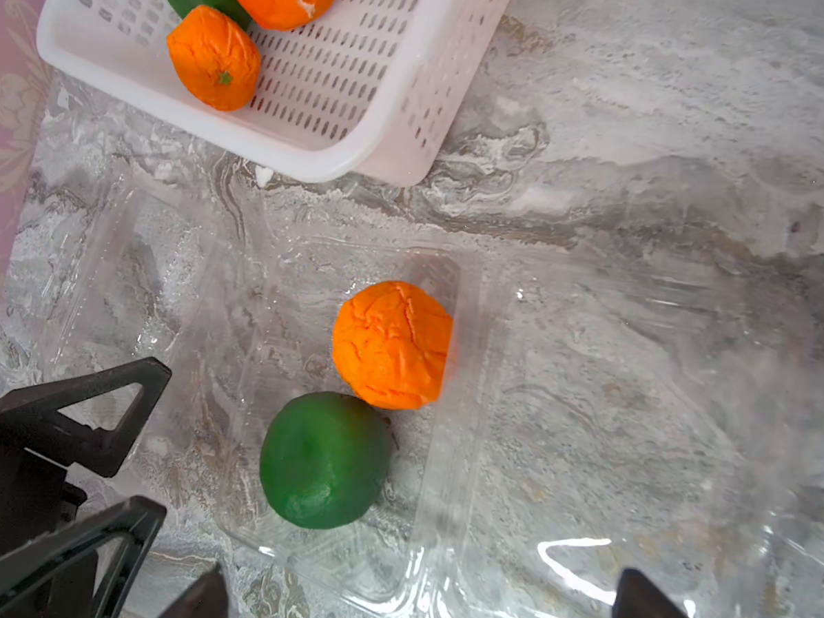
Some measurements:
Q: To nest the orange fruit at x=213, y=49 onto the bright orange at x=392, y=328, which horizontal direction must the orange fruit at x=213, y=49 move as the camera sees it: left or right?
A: right
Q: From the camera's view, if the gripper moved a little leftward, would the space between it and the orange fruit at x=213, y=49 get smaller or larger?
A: smaller
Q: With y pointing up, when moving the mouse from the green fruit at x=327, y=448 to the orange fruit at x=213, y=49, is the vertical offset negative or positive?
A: positive
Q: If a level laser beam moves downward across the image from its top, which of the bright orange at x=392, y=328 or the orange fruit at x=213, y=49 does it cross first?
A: the orange fruit
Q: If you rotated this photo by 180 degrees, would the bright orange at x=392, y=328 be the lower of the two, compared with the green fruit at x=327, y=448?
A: yes
